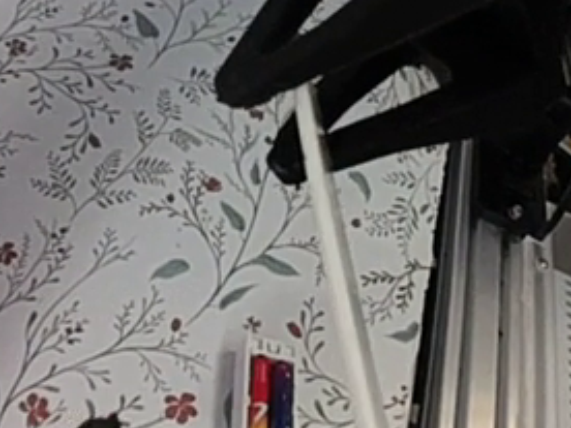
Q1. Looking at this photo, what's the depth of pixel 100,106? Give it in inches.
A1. roughly 18 in

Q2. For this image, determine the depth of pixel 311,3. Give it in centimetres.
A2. roughly 19 cm

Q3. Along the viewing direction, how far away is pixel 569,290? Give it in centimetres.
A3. roughly 52 cm

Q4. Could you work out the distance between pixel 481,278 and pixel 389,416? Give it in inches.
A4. roughly 6 in

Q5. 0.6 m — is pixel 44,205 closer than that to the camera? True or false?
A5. true

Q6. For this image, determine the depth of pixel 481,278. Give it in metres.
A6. roughly 0.49 m

